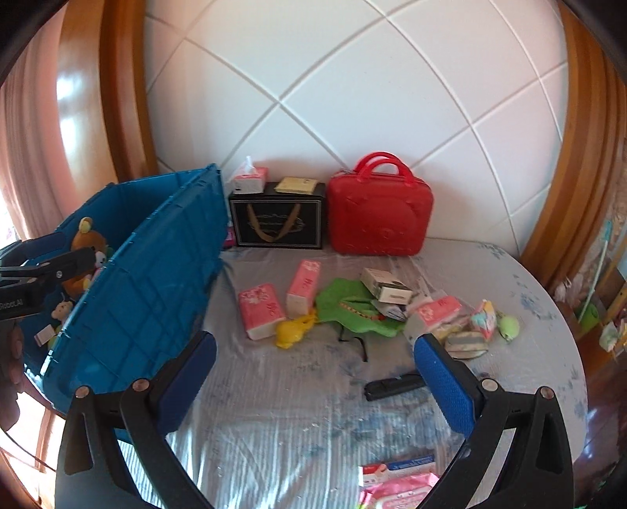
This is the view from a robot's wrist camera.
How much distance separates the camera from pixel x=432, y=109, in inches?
21.2
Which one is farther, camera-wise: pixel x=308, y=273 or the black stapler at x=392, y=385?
pixel x=308, y=273
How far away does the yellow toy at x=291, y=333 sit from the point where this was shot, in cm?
47.5
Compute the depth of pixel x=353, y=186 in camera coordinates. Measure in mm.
588
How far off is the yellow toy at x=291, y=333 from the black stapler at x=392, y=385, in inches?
8.9
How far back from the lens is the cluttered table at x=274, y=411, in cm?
38.3
